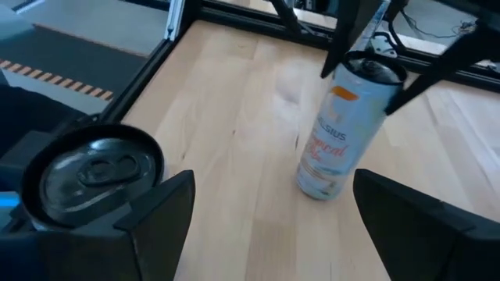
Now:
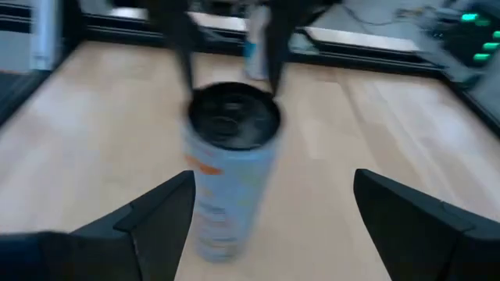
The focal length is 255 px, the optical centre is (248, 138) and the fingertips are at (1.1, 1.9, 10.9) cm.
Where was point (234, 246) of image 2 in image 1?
[335, 183]
